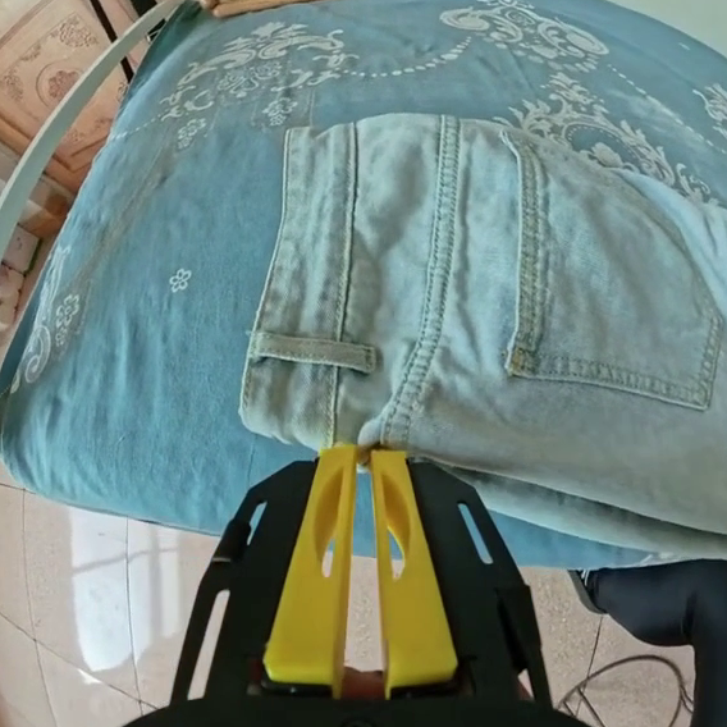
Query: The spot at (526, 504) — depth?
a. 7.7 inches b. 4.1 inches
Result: a. 7.7 inches
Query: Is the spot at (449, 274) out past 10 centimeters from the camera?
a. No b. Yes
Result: b. Yes
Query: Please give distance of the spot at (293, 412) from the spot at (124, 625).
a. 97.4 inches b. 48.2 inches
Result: b. 48.2 inches
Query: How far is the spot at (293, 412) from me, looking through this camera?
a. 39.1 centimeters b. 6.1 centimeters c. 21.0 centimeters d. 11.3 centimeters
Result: c. 21.0 centimeters
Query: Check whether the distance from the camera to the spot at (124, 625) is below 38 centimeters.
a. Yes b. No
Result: b. No
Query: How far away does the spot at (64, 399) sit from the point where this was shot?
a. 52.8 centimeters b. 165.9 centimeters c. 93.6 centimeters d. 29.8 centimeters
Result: d. 29.8 centimeters
